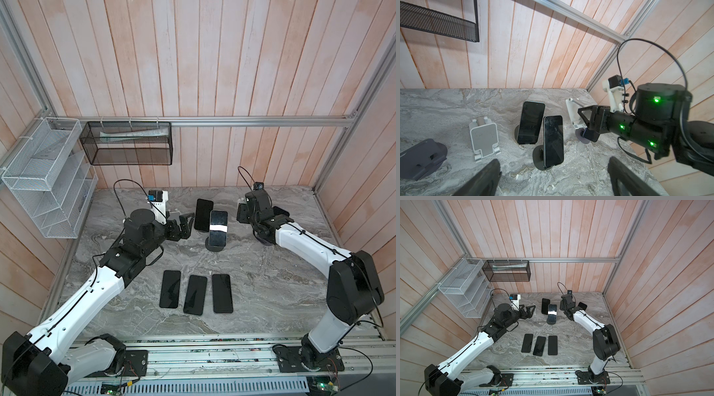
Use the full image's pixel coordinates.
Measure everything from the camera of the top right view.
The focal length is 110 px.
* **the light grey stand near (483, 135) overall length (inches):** 4.6
